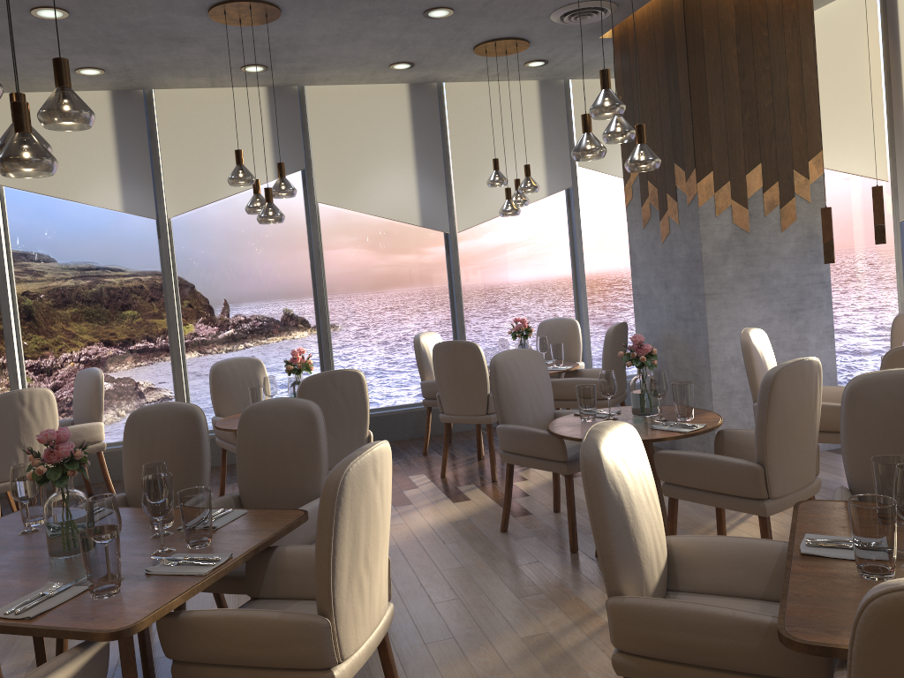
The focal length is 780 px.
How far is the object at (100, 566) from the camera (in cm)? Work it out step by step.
Endpoints: (97, 525), (108, 597)
True size ≈ 19.9 cm
Apparent size = √((108 - 97)² + (597 - 525)²) = 73 px
Depth = focal length · true size / apparent size = 780 · 19.9 / 73 = 212.6 cm
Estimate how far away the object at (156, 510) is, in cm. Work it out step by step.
Endpoints: (155, 472), (160, 559)
True size ≈ 27.2 cm
Apparent size = √((160 - 155)² + (559 - 472)²) = 87 px
Depth = focal length · true size / apparent size = 780 · 27.2 / 87 = 243.9 cm
